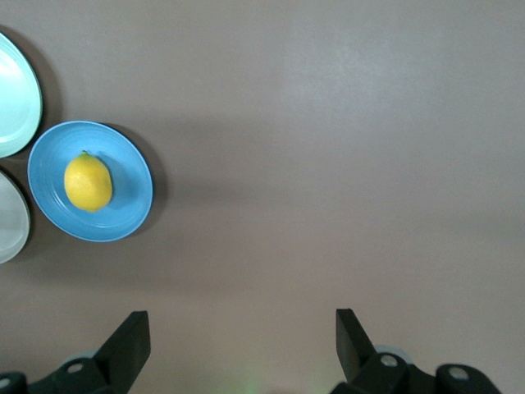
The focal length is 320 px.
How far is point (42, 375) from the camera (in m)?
0.647
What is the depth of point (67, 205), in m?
0.519
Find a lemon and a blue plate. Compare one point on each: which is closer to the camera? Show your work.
Lemon: pixel (87, 183), depth ≈ 45.5 cm
Blue plate: pixel (132, 198), depth ≈ 51.6 cm
Compare the depths: 45.5 < 51.6
Closer to the camera: lemon
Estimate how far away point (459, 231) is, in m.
0.528
